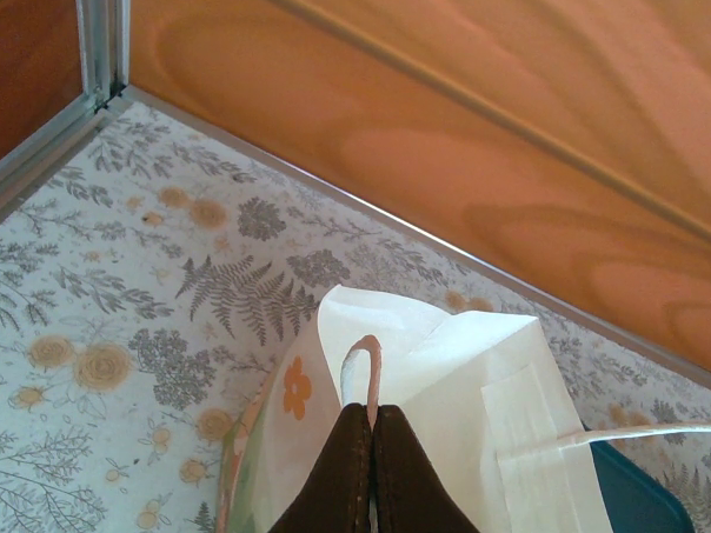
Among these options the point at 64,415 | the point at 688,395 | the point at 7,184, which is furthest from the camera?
the point at 688,395

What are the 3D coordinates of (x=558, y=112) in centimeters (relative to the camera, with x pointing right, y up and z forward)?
(22.2, 16.8, 49.6)

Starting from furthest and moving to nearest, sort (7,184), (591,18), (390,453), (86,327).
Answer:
1. (7,184)
2. (591,18)
3. (86,327)
4. (390,453)

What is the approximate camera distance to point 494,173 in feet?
1.869

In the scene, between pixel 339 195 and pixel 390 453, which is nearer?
pixel 390 453

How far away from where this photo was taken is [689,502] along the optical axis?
0.550 metres

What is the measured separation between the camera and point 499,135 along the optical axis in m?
0.532

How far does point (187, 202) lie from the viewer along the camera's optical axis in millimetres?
507

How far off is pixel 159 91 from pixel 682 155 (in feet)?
2.073

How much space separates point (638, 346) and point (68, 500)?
0.726 meters

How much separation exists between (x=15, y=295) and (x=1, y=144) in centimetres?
19.8

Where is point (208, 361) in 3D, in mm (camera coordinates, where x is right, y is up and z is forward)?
(-134, -87, 422)

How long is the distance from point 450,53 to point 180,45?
314mm

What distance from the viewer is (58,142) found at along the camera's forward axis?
1.685 feet

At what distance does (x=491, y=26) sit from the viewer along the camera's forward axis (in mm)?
451

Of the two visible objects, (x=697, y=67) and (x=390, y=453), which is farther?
(x=697, y=67)

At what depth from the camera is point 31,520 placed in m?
0.316

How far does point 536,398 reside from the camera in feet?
0.716

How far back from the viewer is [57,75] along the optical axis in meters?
0.519

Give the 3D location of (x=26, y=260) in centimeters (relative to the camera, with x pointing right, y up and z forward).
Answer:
(-29.2, 0.5, 40.8)

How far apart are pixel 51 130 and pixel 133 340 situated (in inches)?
11.86

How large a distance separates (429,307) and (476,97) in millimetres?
372

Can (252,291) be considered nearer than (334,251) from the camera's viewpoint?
Yes
